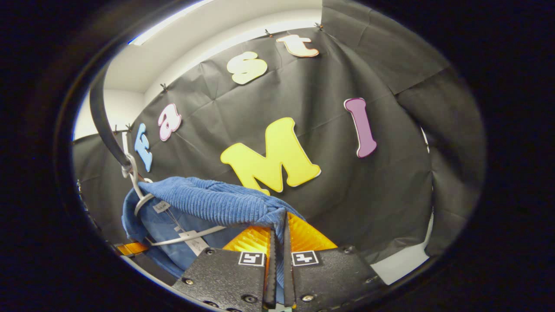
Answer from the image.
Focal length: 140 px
Of point [245, 255] and point [368, 116], the lower depth value goes to point [245, 255].
Looking through the camera, point [308, 245] is about 8 cm away.
The z-distance from the camera to point [303, 119] is 53 cm.
The range from the camera to point [340, 124] is 52 cm.
Point [343, 190] lies at roughly 54 cm from the camera.
The camera depth at point [229, 172] is 56 cm.
